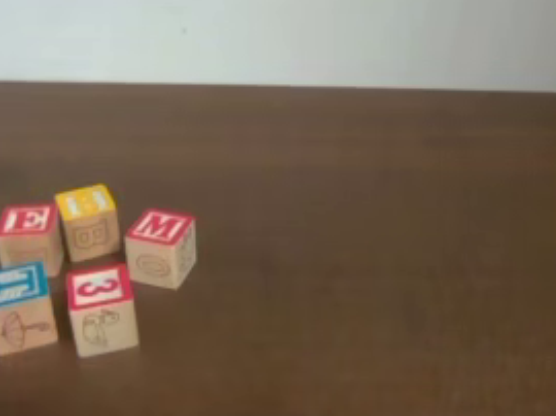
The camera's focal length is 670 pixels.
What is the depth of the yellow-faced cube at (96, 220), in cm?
37.2
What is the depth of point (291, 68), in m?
0.621
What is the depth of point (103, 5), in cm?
59.2
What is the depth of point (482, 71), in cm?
62.2
